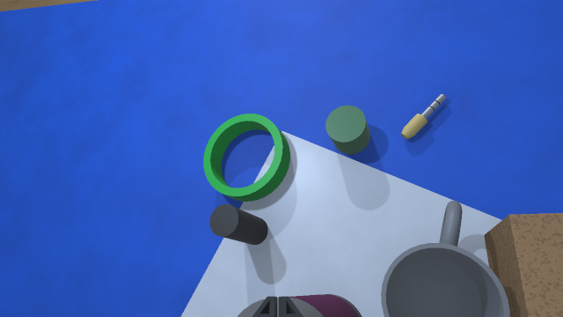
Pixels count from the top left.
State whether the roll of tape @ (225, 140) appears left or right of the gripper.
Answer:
Left.
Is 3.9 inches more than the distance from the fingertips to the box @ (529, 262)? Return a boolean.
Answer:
False
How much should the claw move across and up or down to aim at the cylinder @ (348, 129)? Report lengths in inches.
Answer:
Right by 2.6 inches; up by 0.2 inches.
